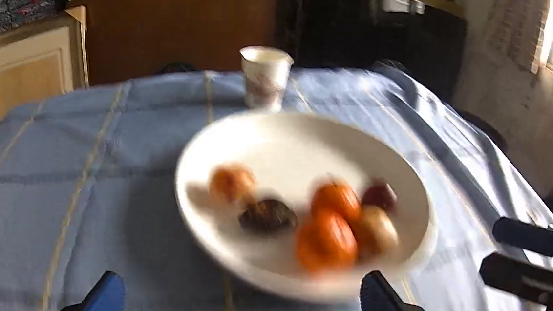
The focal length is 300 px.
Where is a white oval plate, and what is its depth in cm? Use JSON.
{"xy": [293, 152], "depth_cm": 36.2}
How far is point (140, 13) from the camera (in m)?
0.994
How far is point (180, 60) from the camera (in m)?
1.144
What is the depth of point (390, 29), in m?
1.084
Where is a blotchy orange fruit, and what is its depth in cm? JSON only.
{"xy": [334, 196], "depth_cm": 25.2}
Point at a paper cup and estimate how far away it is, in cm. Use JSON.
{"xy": [264, 66], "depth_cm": 39.5}
